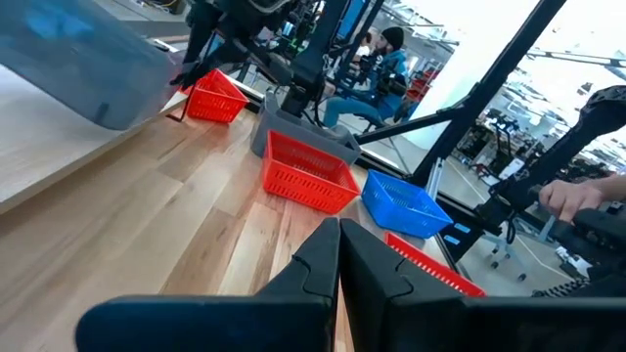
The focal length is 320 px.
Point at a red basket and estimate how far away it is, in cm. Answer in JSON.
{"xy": [307, 176], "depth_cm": 45.5}
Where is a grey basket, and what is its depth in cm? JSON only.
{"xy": [329, 140], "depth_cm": 55.9}
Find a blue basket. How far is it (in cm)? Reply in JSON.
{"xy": [405, 211], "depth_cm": 54.5}
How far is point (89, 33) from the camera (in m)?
0.268
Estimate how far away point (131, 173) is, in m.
0.357
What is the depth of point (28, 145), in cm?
26.1
